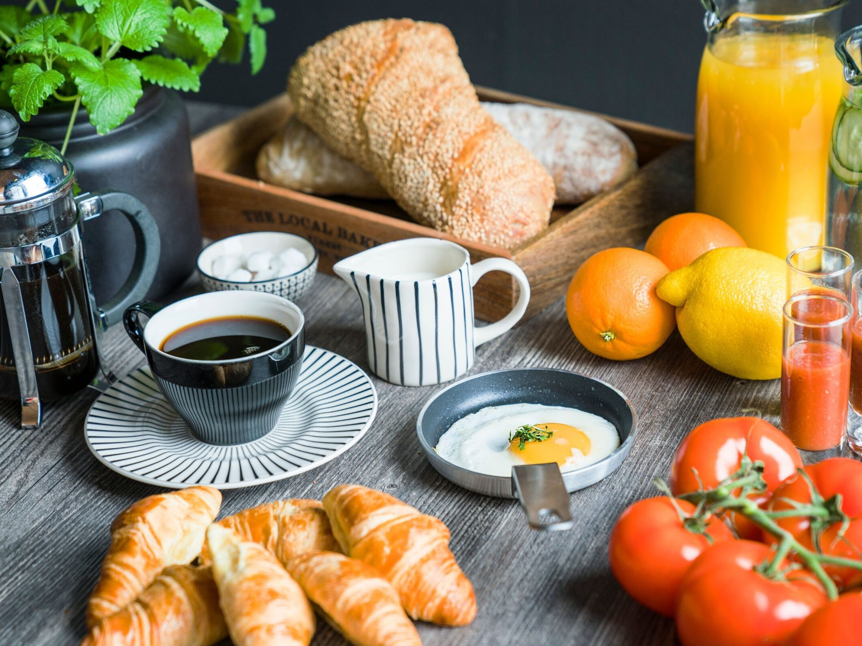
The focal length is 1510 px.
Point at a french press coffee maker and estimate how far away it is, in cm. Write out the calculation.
Location: (34, 265)
Opposite edges: (4, 110), (38, 424)
Size in pixels = √((38 - 4)² + (424 - 110)²) = 316 px
True size ≈ 17.9 cm
Depth = focal length × true size / size in pixels = 1510 × 17.9 / 316 = 85.5 cm
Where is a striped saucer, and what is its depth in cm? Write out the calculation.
Location: (259, 461)
Opposite edges: (88, 445), (377, 408)
Size in pixels = √((377 - 88)² + (445 - 408)²) = 291 px
True size ≈ 16.3 cm
Depth = focal length × true size / size in pixels = 1510 × 16.3 / 291 = 84.6 cm
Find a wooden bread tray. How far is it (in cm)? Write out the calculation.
Location: (390, 222)
Opposite edges: (200, 195), (688, 209)
Size in pixels = √((688 - 200)² + (209 - 195)²) = 488 px
True size ≈ 34.1 cm
Depth = focal length × true size / size in pixels = 1510 × 34.1 / 488 = 105.5 cm
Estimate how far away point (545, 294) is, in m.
0.997
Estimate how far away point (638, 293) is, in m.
0.905
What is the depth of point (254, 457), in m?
0.829
